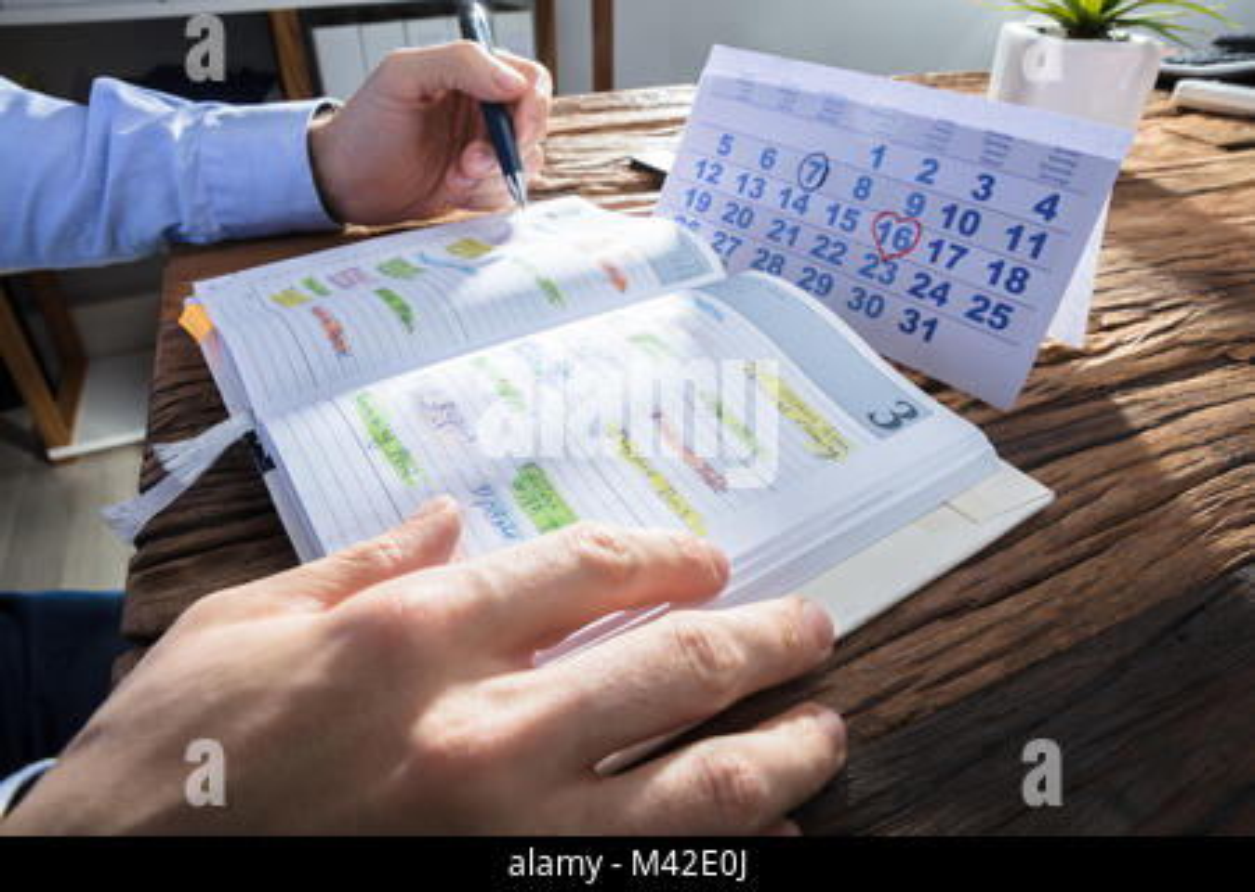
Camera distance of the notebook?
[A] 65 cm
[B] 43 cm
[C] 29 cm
[C]
